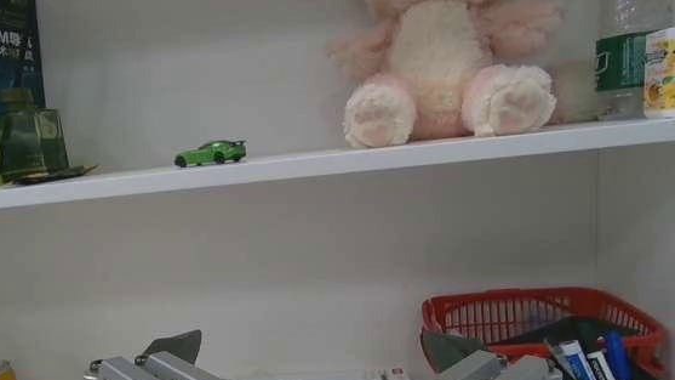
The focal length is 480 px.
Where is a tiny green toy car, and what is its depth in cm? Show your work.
Pixel: (211, 153)
Edge pixels: (176, 156), (245, 149)
Apparent span = sqrt((245 - 176)^2 + (156 - 149)^2) = 69 px
Real span: about 7.7 cm
Depth = focal length * real span / apparent span = 480 * 7.7 / 69 = 53.6 cm
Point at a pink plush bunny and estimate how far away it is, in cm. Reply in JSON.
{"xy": [451, 41], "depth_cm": 50.9}
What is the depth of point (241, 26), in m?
0.66
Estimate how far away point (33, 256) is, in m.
0.76
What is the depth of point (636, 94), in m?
0.48
